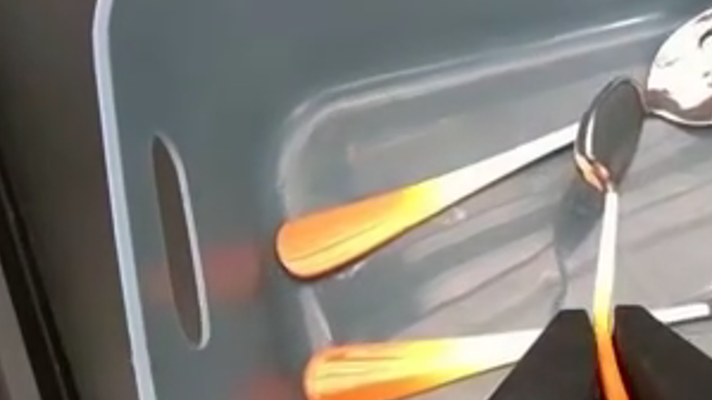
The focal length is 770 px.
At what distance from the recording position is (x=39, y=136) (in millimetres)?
257

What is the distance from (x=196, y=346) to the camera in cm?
16.5

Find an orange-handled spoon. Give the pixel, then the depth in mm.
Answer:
(606,222), 212 mm

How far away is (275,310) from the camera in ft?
0.711

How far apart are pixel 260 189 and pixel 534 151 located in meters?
0.080

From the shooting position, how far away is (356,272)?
0.224 metres

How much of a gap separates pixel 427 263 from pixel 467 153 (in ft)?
0.116

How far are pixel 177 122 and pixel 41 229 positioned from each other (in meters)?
0.081

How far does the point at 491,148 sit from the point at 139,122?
0.335 feet

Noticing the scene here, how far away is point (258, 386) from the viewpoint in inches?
7.54

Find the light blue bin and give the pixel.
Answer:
(136, 32)

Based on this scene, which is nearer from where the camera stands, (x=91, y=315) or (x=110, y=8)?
(x=110, y=8)

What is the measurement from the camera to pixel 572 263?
0.702ft

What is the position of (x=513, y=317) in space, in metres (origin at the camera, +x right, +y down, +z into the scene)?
(0.044, 0.033, 0.212)

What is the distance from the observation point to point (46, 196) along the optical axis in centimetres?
25.0

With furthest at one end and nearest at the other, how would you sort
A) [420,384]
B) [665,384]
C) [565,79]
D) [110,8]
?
[565,79] > [420,384] > [110,8] > [665,384]

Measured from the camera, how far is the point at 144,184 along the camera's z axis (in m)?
0.165

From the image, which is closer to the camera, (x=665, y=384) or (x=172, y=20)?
(x=665, y=384)

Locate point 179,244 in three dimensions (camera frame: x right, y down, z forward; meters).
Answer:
(-0.035, 0.009, 0.173)
